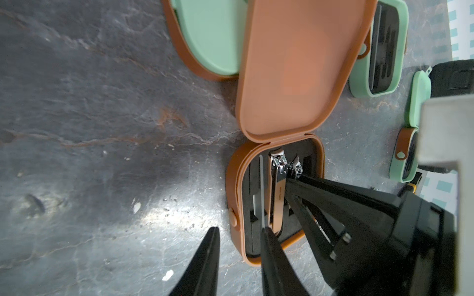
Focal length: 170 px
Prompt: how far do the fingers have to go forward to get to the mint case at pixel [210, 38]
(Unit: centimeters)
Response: 3.8 centimeters

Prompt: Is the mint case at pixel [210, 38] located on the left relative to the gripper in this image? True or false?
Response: true

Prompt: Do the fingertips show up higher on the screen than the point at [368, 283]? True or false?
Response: true

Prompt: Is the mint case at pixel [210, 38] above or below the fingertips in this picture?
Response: above

